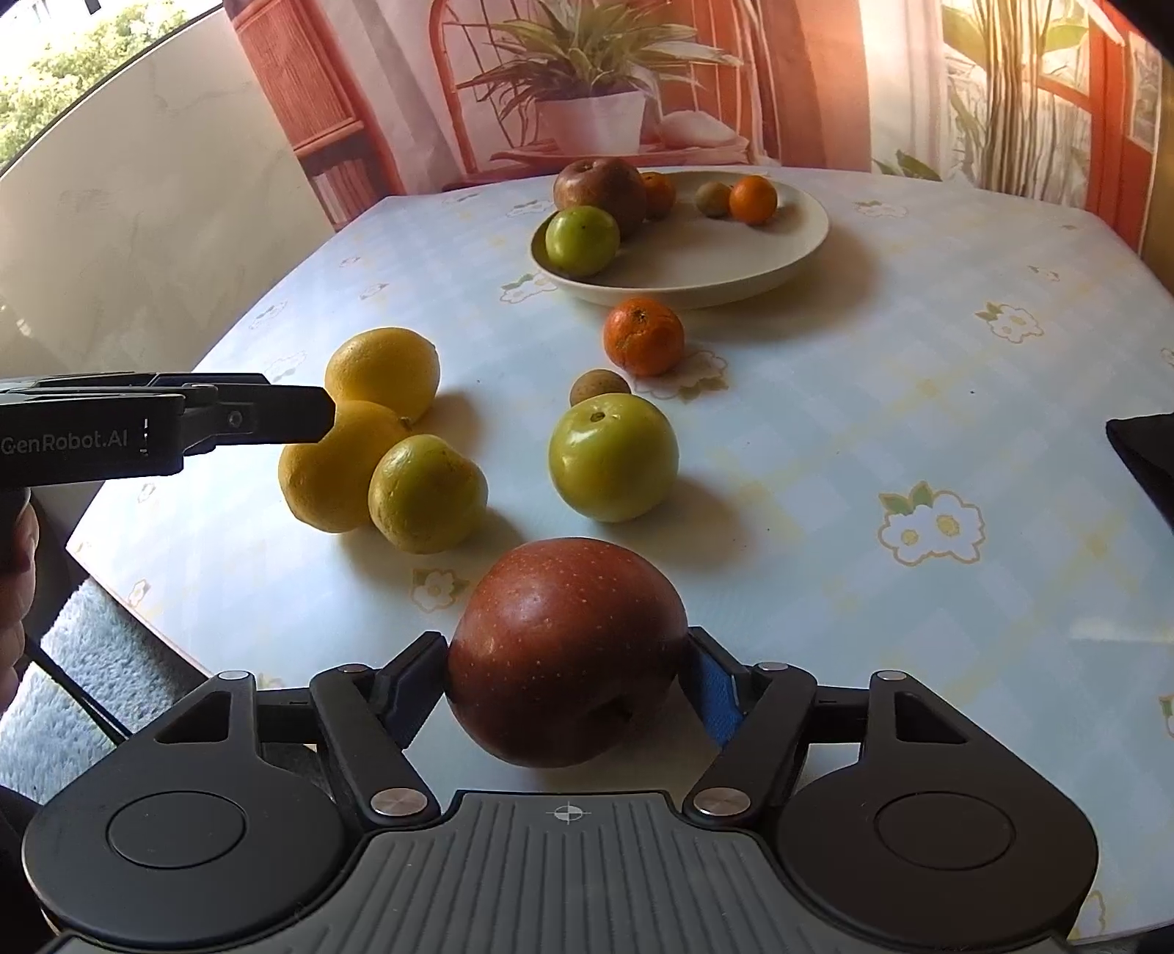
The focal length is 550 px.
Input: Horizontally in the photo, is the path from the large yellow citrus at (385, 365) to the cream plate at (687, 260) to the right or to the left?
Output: right
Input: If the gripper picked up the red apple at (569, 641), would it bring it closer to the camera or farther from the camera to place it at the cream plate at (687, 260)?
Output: farther
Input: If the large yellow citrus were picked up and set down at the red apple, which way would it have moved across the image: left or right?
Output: right
